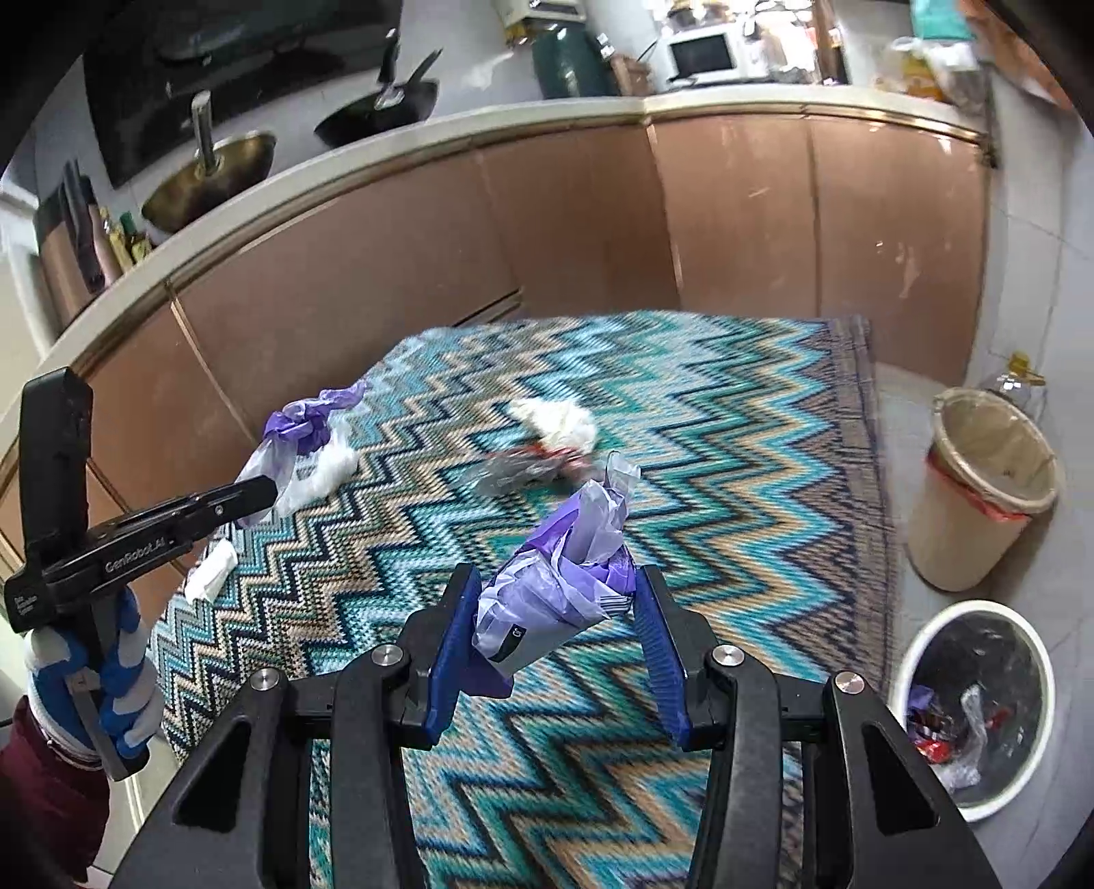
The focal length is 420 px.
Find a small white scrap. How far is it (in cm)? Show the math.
Location: (560, 424)
Endpoints: (517, 420), (597, 429)
Size in the image = sqrt((597 - 517)^2 + (429 - 420)^2) = 81 px
Real size ≈ 6.2 cm
Distance from the camera = focal length * real size / size in the image = 420 * 6.2 / 81 = 32.1 cm
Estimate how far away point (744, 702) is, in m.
0.06
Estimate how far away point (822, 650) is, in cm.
15.3
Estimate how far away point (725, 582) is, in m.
0.20
